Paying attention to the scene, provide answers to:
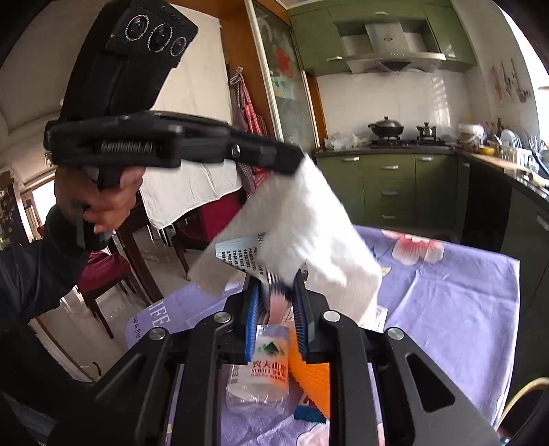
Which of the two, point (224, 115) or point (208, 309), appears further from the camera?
point (224, 115)

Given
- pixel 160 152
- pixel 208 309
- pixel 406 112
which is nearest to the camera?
pixel 160 152

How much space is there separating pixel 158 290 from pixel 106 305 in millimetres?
811

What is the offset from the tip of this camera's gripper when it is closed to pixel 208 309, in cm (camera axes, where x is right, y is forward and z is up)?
(-11.9, 22.5, -11.6)

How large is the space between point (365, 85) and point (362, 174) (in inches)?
39.53

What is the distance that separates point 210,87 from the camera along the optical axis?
1.115m

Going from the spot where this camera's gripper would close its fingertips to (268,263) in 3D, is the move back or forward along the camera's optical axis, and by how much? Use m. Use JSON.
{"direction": "back", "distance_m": 0.026}

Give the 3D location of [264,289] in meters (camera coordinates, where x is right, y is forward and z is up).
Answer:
(-0.004, 0.099, -0.030)

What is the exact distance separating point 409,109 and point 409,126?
0.179 m

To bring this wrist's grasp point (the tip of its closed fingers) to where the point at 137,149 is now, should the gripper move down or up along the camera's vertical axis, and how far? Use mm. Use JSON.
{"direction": "up", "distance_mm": 71}

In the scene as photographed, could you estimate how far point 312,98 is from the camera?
183.2 centimetres

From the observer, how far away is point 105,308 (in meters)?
1.591

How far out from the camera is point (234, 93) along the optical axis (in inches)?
49.62

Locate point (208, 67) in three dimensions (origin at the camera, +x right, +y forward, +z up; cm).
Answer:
(-42.6, 106.0, 104.3)

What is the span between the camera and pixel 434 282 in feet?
0.911

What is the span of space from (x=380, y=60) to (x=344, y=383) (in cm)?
209.4

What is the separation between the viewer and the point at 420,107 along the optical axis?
4.857 ft

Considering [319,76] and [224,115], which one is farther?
[319,76]

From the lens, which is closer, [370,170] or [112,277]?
[112,277]

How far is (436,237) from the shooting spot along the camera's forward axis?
4.843 feet

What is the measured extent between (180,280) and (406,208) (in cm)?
223.0

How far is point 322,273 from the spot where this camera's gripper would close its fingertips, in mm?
31

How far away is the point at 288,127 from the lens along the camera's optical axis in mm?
1418

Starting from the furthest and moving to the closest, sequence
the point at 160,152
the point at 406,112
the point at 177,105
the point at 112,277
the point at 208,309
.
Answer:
the point at 406,112
the point at 112,277
the point at 177,105
the point at 208,309
the point at 160,152

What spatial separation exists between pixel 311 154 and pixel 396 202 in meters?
0.862

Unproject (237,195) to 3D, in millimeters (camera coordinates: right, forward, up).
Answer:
(-265, 1591, 231)

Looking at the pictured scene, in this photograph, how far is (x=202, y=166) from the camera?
3.744 feet
